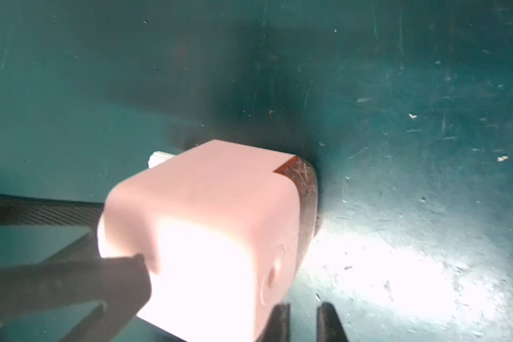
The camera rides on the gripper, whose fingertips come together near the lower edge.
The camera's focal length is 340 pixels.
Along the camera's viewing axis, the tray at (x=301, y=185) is 0.158 meters out.
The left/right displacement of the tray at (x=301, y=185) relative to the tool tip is 0.005 meters to the right.
